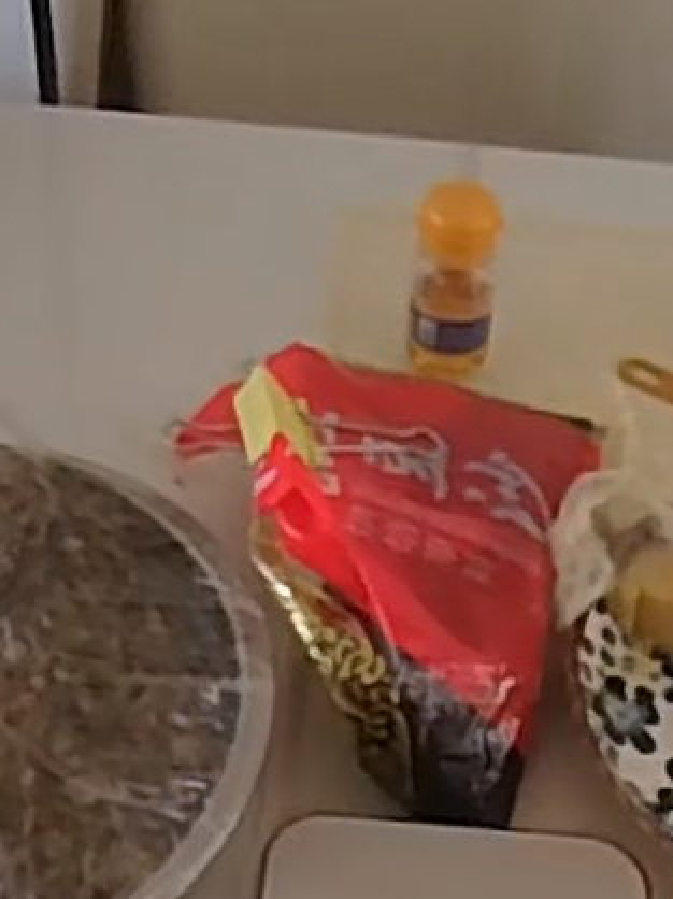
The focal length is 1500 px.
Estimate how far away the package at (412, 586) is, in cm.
55.0
